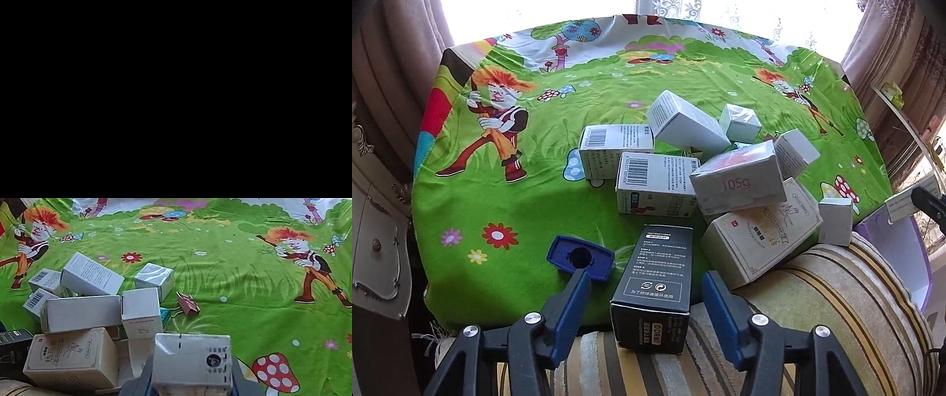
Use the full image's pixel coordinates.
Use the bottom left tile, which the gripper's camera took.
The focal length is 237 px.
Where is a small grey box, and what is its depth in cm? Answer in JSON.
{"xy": [191, 364], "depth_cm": 9.3}
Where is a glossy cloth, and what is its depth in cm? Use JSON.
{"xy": [228, 274], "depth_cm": 38.5}
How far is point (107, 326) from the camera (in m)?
0.244
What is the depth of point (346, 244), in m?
0.433
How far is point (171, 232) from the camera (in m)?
0.487
